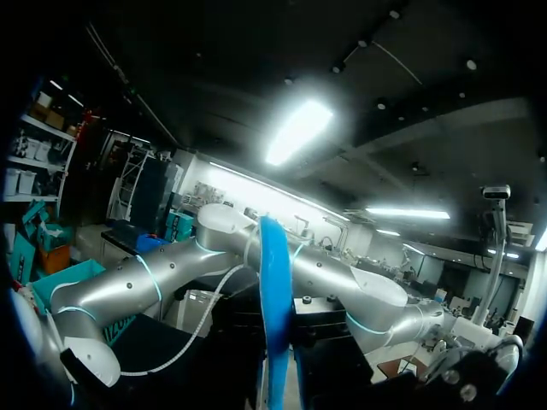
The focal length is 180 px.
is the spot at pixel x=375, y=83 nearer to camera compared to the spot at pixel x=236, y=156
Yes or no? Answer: Yes.
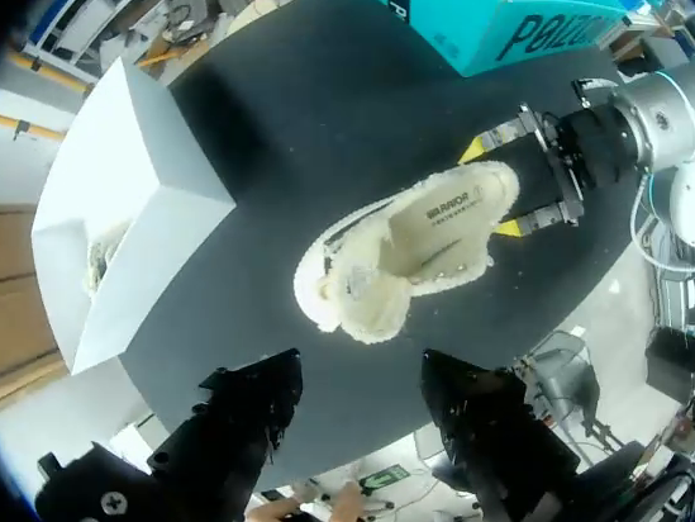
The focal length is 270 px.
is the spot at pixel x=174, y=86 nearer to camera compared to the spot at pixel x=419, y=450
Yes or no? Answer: Yes.
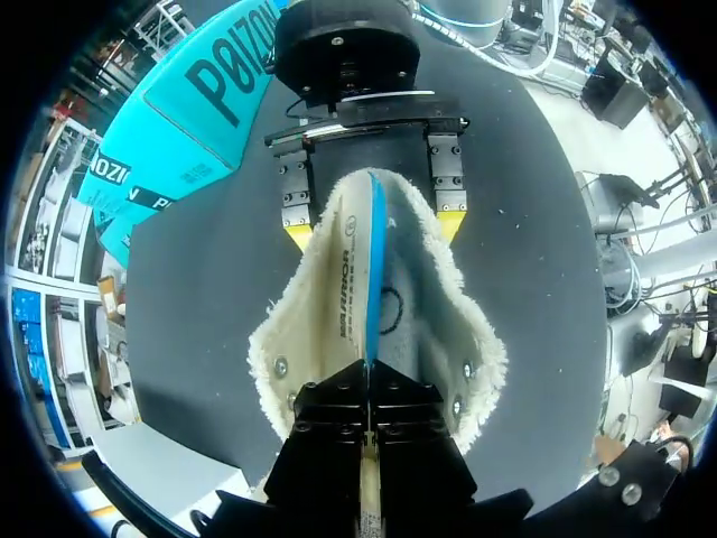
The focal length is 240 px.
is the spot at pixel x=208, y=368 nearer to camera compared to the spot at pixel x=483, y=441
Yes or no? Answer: No.
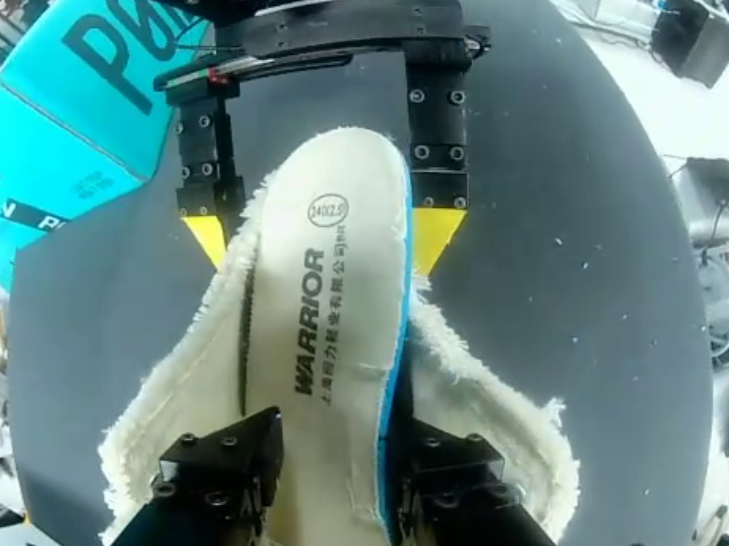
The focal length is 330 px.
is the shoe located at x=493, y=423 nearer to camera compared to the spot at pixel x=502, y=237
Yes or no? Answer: Yes.
